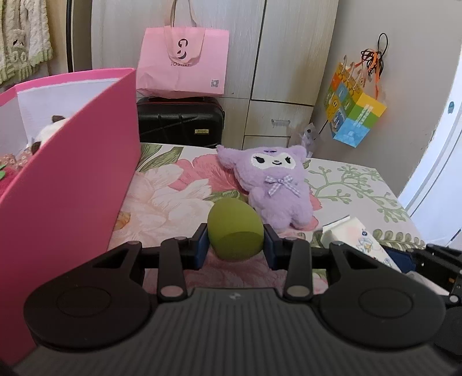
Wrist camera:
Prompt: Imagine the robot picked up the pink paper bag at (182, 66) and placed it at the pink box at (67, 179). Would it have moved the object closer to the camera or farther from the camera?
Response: closer

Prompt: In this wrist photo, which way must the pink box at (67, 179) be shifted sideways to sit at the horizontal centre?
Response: right

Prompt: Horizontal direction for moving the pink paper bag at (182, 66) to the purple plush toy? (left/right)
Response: right

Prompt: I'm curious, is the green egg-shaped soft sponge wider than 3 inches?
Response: no

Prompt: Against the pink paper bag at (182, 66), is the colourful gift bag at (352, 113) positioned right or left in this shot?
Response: right

